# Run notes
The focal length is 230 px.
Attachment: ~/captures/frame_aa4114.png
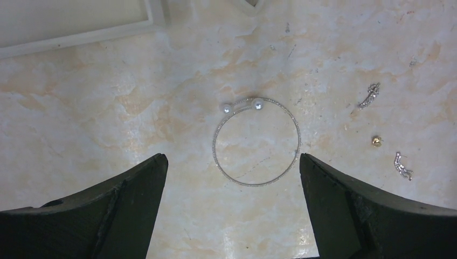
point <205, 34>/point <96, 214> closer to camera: point <96, 214>
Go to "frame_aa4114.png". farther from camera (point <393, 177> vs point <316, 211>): point <393, 177>
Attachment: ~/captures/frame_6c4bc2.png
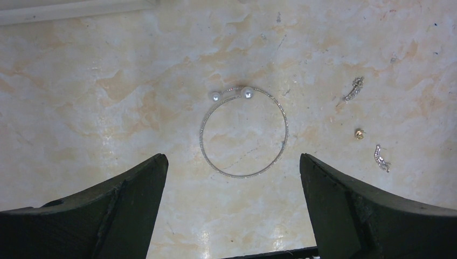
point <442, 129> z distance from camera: 32 cm
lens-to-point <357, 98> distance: 29 cm
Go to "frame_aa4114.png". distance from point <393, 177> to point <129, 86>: 35 cm
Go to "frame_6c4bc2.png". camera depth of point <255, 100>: 27 cm
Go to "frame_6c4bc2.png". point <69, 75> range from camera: 24 cm
